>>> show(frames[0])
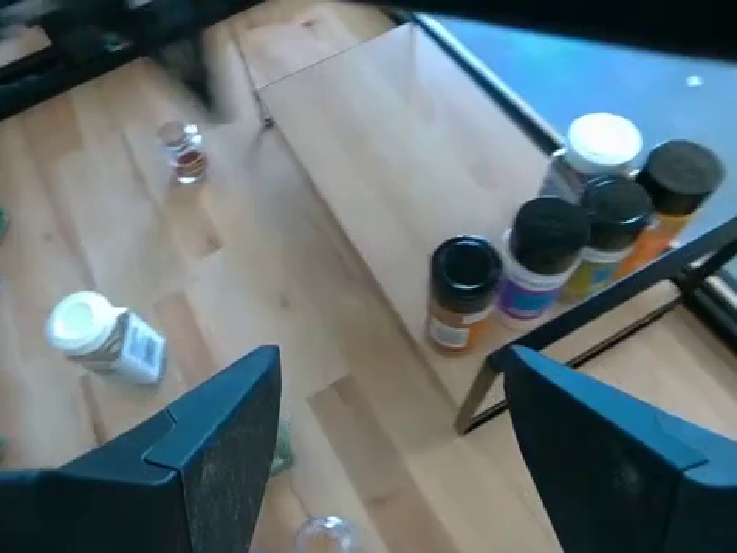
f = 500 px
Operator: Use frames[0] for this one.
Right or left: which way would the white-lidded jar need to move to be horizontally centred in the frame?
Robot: right
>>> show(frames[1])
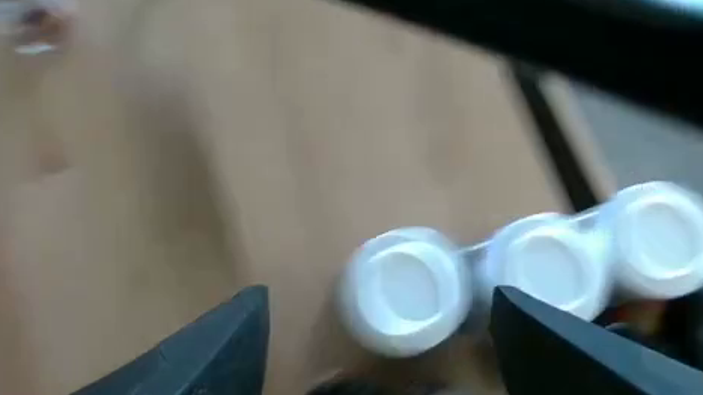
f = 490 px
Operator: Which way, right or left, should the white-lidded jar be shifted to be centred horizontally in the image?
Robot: left
